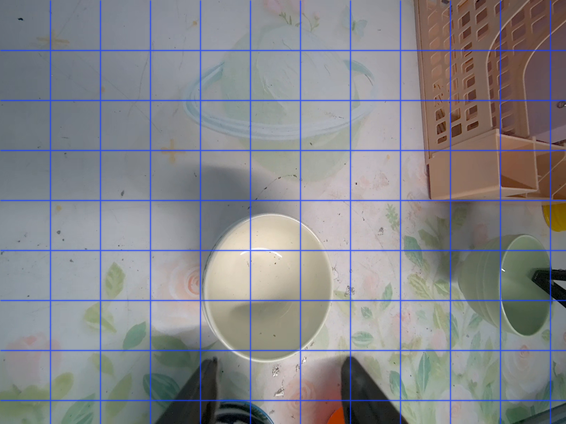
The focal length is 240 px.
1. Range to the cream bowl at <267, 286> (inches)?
10.2 in
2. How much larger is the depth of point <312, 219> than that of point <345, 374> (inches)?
8.4 in
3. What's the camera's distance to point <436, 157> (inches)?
14.6 in
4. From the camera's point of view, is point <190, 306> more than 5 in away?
yes
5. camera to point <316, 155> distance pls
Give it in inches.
12.5 in
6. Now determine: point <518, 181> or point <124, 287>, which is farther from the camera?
point <518, 181>
